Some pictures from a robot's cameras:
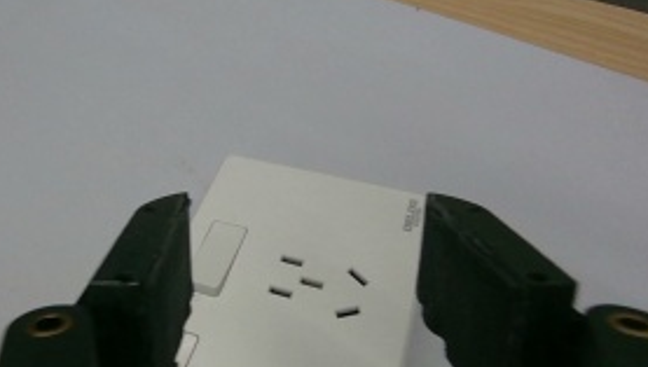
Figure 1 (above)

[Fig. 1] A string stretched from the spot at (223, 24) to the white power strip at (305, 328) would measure 8.5 inches.
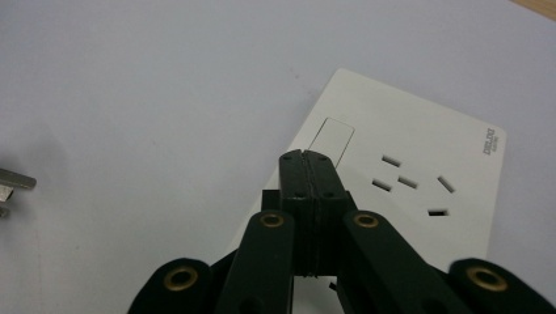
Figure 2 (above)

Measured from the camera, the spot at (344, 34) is 7.8 inches away.
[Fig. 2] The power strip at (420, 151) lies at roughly 4.9 inches from the camera.
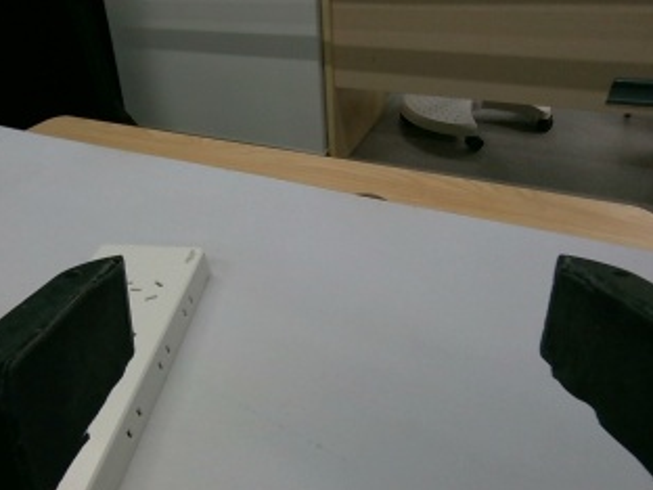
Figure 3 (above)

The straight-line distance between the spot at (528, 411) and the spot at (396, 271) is 5.1 inches.
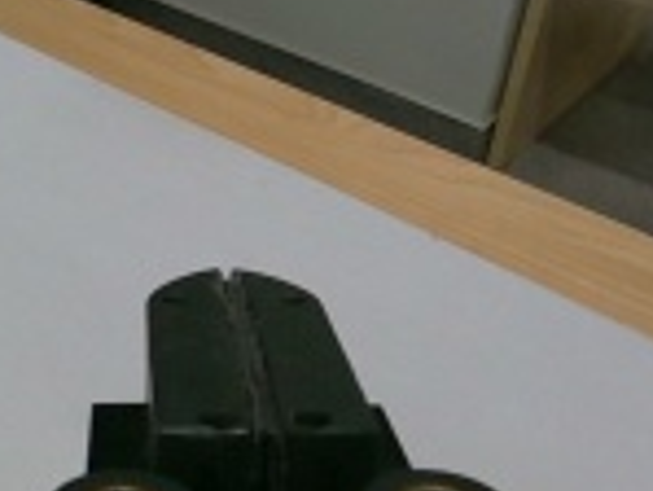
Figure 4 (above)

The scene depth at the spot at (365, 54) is 64.8 inches.
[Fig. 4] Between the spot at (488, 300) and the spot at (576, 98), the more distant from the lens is the spot at (576, 98).
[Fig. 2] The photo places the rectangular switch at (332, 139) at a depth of 5.0 inches.
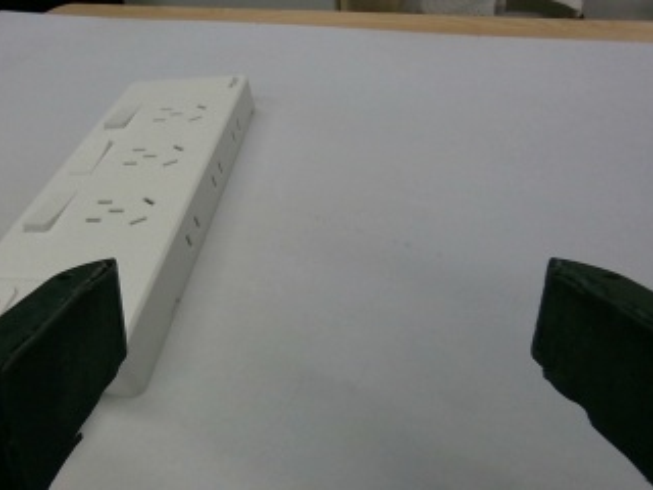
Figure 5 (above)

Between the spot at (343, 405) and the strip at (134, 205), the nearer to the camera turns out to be the spot at (343, 405).
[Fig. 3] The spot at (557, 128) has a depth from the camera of 75.2 inches.
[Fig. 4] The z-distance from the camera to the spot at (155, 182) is 16.8 inches.
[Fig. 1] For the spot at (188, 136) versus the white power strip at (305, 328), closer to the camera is the white power strip at (305, 328).
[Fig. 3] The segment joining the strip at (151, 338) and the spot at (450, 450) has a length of 7.0 inches.
